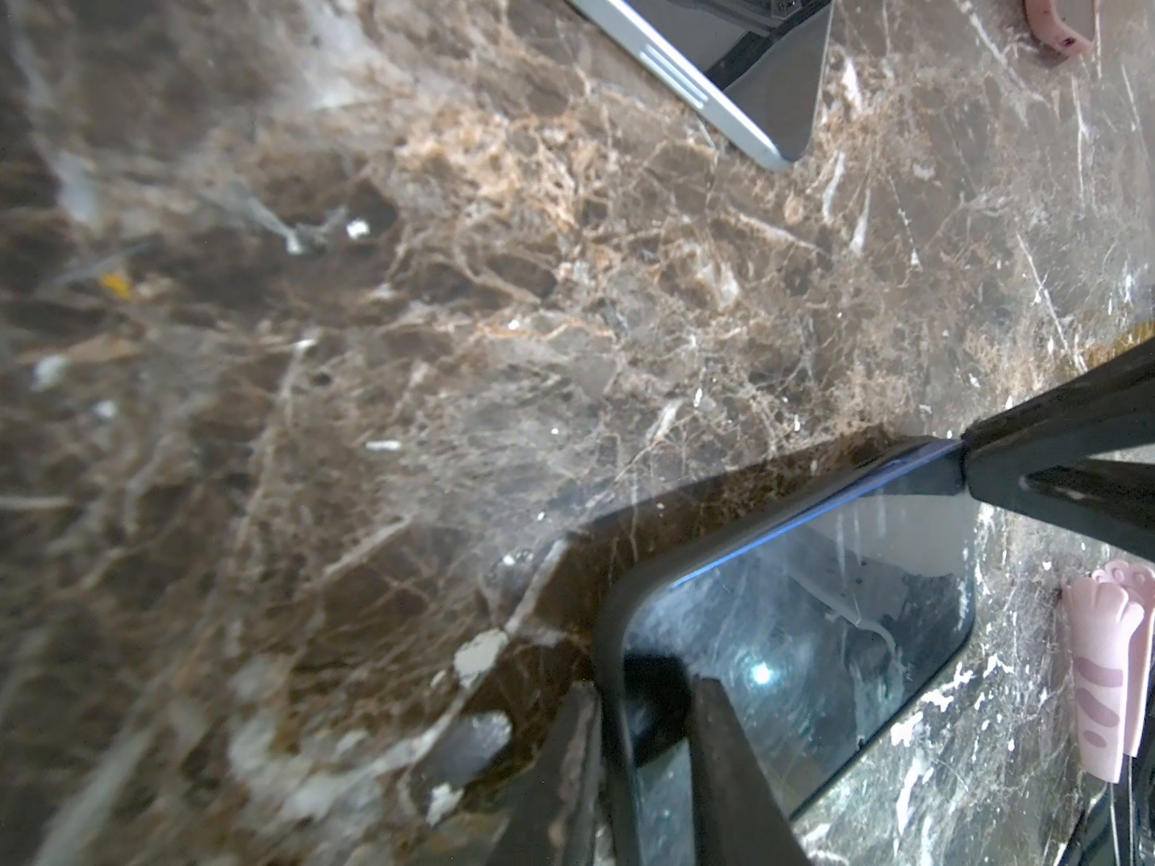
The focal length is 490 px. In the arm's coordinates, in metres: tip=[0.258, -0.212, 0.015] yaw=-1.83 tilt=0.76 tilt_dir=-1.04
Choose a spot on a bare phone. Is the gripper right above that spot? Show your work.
Bare phone: at (735, 55)
Going straight down, the gripper lands at: (641, 714)
Error right in the image: about 0.027 m
Error up in the image: about 0.135 m
Image right, in the arm's axes = (cos(yaw), sin(yaw)) = (cos(-1.83), sin(-1.83)) = (-0.256, -0.967)
Image up, in the arm's axes = (-sin(yaw), cos(yaw)) = (0.967, -0.256)
Move = error right * image right + error up * image up = 0.027 * (-0.256, -0.967) + 0.135 * (0.967, -0.256) = (0.124, -0.061) m
New position = tip + move = (0.258, -0.212) + (0.124, -0.061) = (0.382, -0.273) m
Distance to move = sqrt(0.124^2 + (-0.061)^2) = 0.138 m
Lined up (within 0.02 m)? 0.138 >= 0.02, so no
